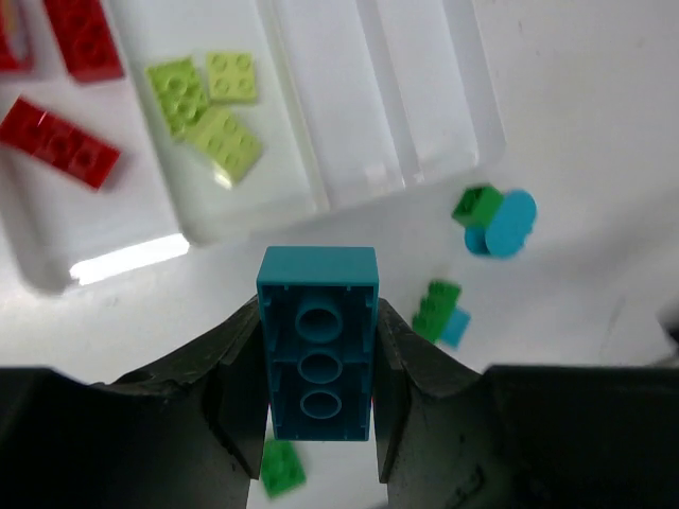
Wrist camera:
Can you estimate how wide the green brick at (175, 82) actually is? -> 3.1 cm.
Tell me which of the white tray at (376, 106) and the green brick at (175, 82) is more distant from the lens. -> The white tray.
